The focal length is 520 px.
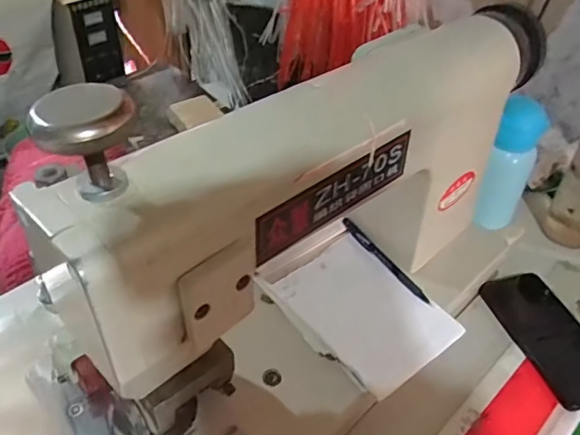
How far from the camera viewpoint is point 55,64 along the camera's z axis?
5.051 feet

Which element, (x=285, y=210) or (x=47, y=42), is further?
(x=47, y=42)

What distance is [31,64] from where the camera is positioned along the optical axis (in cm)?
148.4

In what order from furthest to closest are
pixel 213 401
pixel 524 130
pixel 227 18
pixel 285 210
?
pixel 227 18, pixel 524 130, pixel 213 401, pixel 285 210

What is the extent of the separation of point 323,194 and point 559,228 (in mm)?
482

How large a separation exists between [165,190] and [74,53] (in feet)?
4.755

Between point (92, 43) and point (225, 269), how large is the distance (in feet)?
4.823

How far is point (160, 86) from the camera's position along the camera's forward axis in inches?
63.17

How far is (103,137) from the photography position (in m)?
0.262

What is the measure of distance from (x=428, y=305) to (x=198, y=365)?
257 mm

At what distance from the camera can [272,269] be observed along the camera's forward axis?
56.2cm

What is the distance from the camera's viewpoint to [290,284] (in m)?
0.558

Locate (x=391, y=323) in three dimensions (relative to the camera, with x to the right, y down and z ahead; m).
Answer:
(0.102, 0.107, 0.525)

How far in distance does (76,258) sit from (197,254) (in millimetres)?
70

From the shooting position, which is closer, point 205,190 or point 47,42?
point 205,190

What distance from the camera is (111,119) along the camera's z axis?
0.866 ft

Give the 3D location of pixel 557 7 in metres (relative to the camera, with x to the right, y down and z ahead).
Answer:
(0.454, -0.355, 0.883)

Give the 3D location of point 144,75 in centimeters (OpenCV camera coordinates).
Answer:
(-45.7, -44.6, 164.0)

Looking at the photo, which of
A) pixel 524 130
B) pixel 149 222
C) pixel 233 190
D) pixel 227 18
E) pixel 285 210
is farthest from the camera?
pixel 227 18

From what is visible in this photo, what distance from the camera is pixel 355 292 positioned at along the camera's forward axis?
0.548 metres

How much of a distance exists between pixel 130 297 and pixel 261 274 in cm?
28.3

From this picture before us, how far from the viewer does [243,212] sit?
1.054 ft
